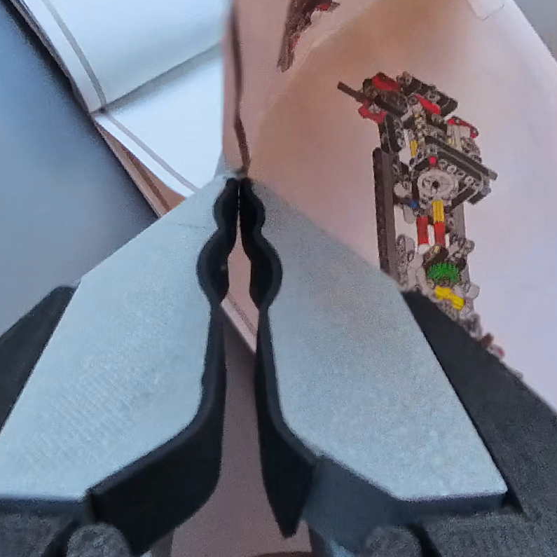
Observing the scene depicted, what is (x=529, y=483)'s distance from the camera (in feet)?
0.231

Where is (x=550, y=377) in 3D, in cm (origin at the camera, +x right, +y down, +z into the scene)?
(11.4, 4.0, 25.2)

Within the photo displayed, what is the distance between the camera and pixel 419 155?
0.794ft

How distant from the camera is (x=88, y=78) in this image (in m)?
0.190

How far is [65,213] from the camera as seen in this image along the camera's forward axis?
8.08 inches

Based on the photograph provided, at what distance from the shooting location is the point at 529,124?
25.8 centimetres

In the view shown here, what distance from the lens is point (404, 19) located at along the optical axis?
244mm

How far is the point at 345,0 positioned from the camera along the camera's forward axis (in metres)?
0.189

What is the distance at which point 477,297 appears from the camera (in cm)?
24.6

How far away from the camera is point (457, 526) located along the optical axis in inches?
2.59
